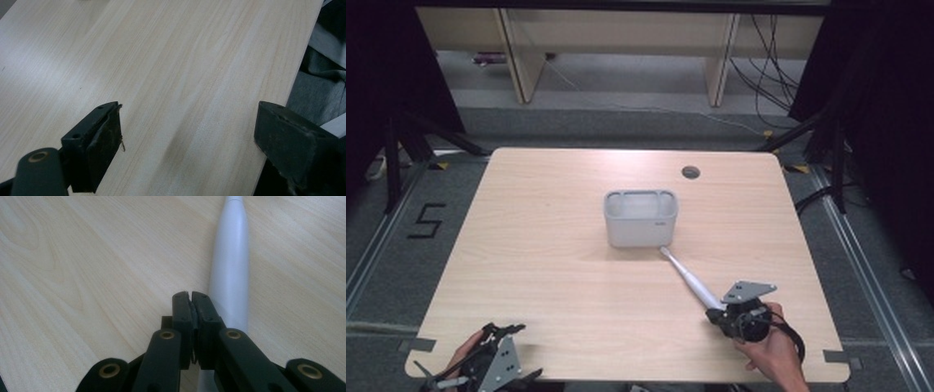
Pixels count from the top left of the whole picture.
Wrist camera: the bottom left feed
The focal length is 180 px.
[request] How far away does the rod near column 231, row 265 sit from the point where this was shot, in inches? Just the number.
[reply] 4.9
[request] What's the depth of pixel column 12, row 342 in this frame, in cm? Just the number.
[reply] 12.1
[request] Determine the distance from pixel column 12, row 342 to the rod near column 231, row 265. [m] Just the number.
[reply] 0.161
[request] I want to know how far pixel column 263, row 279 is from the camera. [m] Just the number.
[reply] 0.137
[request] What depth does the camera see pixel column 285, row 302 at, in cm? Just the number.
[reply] 12.9
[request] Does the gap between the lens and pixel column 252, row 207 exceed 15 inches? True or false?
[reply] false
